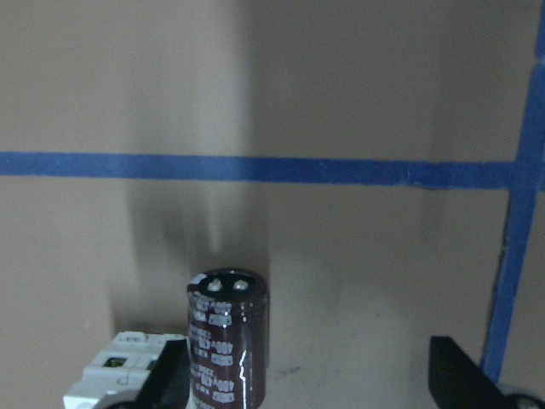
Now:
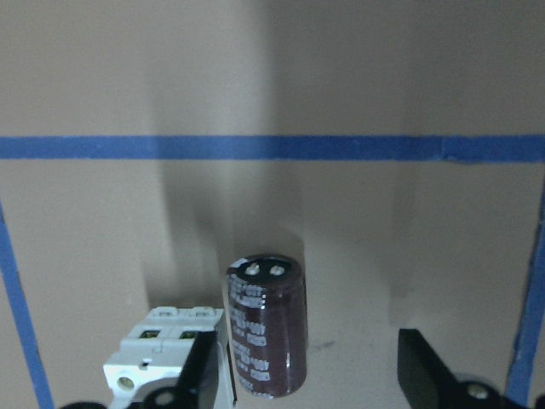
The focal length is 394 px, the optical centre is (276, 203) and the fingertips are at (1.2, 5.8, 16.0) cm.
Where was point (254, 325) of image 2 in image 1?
[220, 344]
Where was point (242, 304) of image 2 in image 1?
[208, 323]
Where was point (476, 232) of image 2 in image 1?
[443, 255]
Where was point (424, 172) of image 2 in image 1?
[390, 196]
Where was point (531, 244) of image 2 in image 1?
[495, 269]
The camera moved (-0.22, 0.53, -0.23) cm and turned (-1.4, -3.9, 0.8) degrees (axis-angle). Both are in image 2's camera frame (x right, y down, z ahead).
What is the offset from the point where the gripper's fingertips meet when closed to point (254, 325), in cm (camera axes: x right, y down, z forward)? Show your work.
Match in image 1: (220, 344)
Lens distortion: small
Corrected for the turn = (220, 344) rotated by (1.4, 3.9, -0.8) degrees = (249, 333)
Disparity in y = 333 - 325 = 8 px, too small to triangulate
Depth: about 16.2 cm
Right of the camera = (x - centre x) * depth / focal length = (254 - 276) * 16.2 / 394 = -0.9 cm
Down from the camera = (y - centre y) * depth / focal length = (325 - 203) * 16.2 / 394 = 5.0 cm
From the fingertips = (right, down, depth) - fingertips = (-0.9, 5.0, 16.2) - (1.2, 5.8, 16.0) = (-2.1, -0.8, 0.2) cm
If I closed now, would that point be between the fingertips? maybe
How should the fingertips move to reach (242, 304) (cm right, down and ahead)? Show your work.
Match in image 1: (208, 323)
Lens distortion: small
Corrected for the turn = (208, 323) rotated by (1.4, 3.9, -0.8) degrees = (237, 312)
Disparity in y = 312 - 304 = 8 px, too small to triangulate
Depth: about 16.2 cm
Right of the camera = (x - centre x) * depth / focal length = (242 - 276) * 16.2 / 394 = -1.4 cm
Down from the camera = (y - centre y) * depth / focal length = (304 - 203) * 16.2 / 394 = 4.2 cm
From the fingertips = (right, down, depth) - fingertips = (-1.4, 4.2, 16.2) - (1.2, 5.8, 16.0) = (-2.6, -1.6, 0.2) cm
If I closed now, would that point be between the fingertips? maybe
